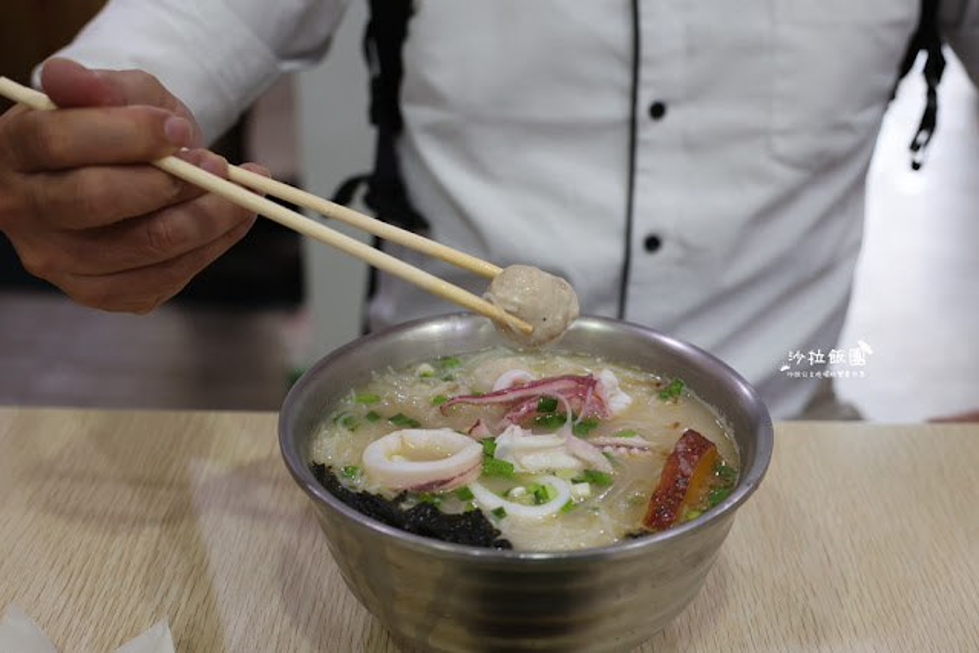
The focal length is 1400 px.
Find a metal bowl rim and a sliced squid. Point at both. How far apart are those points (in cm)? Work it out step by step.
Metal bowl rim: pixel (504, 554), depth ≈ 44.9 cm
Sliced squid: pixel (423, 460), depth ≈ 53.2 cm
Difference in the image plane ≈ 3.7 cm
Depth difference = 53.2 − 44.9 = 8.3 cm
Straight-line distance = √(difference in the image plane² + depth difference²) = √(3.7² + 8.3²) = 9.1 cm
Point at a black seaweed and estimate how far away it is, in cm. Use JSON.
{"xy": [415, 515], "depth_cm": 49.0}
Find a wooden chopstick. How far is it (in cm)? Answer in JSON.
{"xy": [363, 221], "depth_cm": 52.7}
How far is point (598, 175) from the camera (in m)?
0.72
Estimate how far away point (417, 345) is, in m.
0.60
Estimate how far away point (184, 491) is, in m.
0.61
